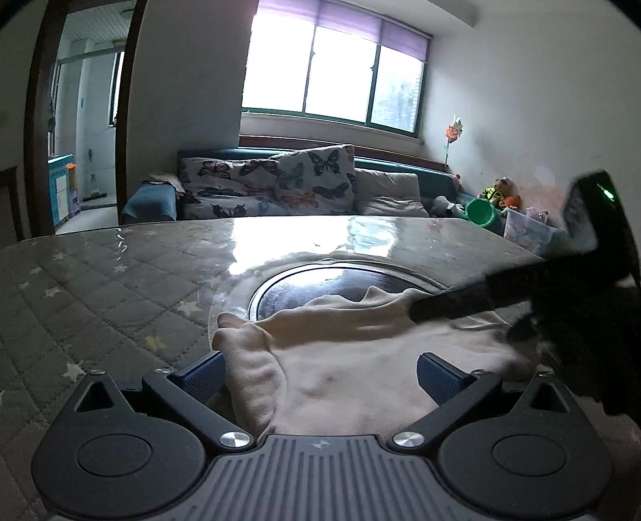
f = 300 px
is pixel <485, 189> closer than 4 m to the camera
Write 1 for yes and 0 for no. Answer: 1
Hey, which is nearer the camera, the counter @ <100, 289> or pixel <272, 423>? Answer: Pixel <272, 423>
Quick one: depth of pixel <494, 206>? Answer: 2.02 m
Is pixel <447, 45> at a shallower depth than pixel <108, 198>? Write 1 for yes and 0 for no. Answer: 1
